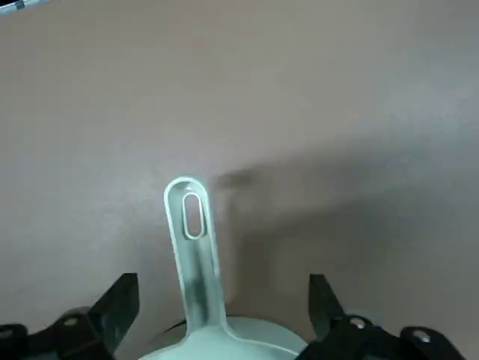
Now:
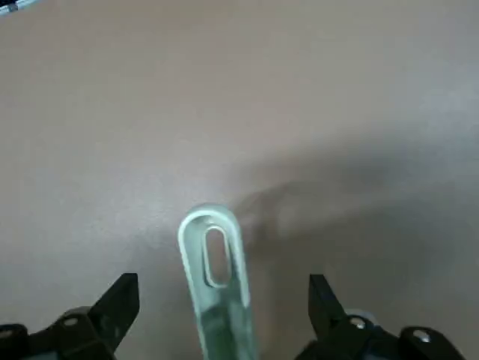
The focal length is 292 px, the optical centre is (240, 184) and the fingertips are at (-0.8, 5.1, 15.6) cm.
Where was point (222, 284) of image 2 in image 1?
[197, 236]
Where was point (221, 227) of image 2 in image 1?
[197, 193]
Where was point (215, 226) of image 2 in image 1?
[192, 193]
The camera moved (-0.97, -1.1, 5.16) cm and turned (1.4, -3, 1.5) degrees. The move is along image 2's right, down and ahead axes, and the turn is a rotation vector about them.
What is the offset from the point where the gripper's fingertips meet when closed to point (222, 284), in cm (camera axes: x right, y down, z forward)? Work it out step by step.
Same point in image 1: (197, 236)
Lens distortion: small
With the camera's turn undone = (197, 236) rotated by (-1.4, 3, -1.5) degrees = (214, 244)
Disparity in y = 244 - 284 = -40 px
Pixels from centre = 244 - 184 = 60 px
Depth = (focal length * move down - pixels from centre * move ahead) / disparity = (292 * (-1.1) - 60 * 5.16) / (-40) = (-321.2 - 309.6) / (-40) = -630.8 / (-40) = 15.8 cm
Right of the camera = (x - centre x) * depth / focal length = (222 - 240) * 15.8 / 292 = -1.0 cm
Down from the camera = (y - centre y) * depth / focal length = (284 - 184) * 15.8 / 292 = 5.4 cm
From the fingertips = (right, down, depth) - fingertips = (-1.0, 5.4, 15.8) - (-0.8, 5.1, 15.6) = (-0.2, 0.3, 0.2) cm
If I closed now, would that point be between the fingertips? yes
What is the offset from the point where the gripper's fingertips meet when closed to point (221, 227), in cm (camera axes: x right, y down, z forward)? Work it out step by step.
Same point in image 1: (197, 193)
Lens distortion: small
With the camera's turn undone = (197, 193) rotated by (-1.4, 3, -1.5) degrees = (213, 201)
Disparity in y = 201 - 227 = -26 px
Pixels from centre = 201 - 184 = 17 px
Depth = (focal length * move down - pixels from centre * move ahead) / disparity = (292 * (-1.1) - 17 * 5.16) / (-26) = (-321.2 - 87.72) / (-26) = -408.92 / (-26) = 15.7 cm
Right of the camera = (x - centre x) * depth / focal length = (221 - 240) * 15.7 / 292 = -1.0 cm
Down from the camera = (y - centre y) * depth / focal length = (227 - 184) * 15.7 / 292 = 2.3 cm
From the fingertips = (right, down, depth) - fingertips = (-1.0, 2.3, 15.7) - (-0.8, 5.1, 15.6) = (-0.2, -2.8, 0.1) cm
If I closed now, would that point be between the fingertips? no
